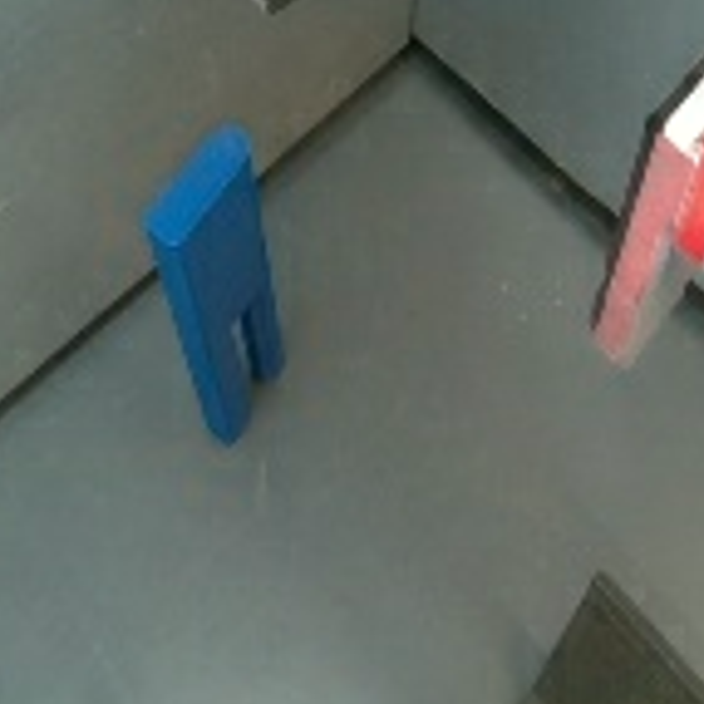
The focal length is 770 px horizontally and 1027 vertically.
Operator: For this image, determine the depth of pixel (243, 376).
(A) 20.1 centimetres
(B) 47.4 centimetres
(C) 30.9 centimetres
(D) 13.1 centimetres
Robot: (C)
Operator: Which is the more faraway one, pixel (140, 228) or pixel (544, 617)?
(A) pixel (544, 617)
(B) pixel (140, 228)
Robot: (B)
Operator: What's the z-distance of pixel (51, 125) from the camera?
(A) 56.4 centimetres
(B) 18.4 centimetres
(C) 32.2 centimetres
(D) 98.9 centimetres
Robot: (C)
Operator: Is pixel (214, 322) at less than 42 centimetres from the camera?
(A) Yes
(B) No
Robot: (A)
Operator: If I drew a straight line from pixel (603, 224) to pixel (263, 465), how long would it be?
(A) 34.2 centimetres
(B) 17.7 centimetres
Robot: (B)
Operator: For this image, determine the depth of pixel (603, 224).
(A) 75.8 centimetres
(B) 51.9 centimetres
(C) 110.7 centimetres
(D) 35.5 centimetres
Robot: (D)
Operator: Tell me the distance from the viewpoint to pixel (263, 465).
(A) 3.0 centimetres
(B) 14.3 centimetres
(C) 31.5 centimetres
(D) 6.5 centimetres
Robot: (C)
